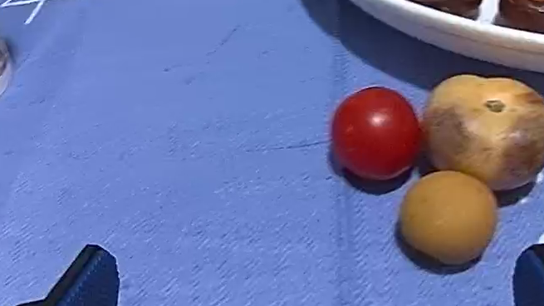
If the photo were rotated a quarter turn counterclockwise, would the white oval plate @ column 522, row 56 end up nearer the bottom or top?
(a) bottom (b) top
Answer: b
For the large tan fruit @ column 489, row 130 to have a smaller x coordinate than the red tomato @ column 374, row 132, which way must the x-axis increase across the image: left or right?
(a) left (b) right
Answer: a
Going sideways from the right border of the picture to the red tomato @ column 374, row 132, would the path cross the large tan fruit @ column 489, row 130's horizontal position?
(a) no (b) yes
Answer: b
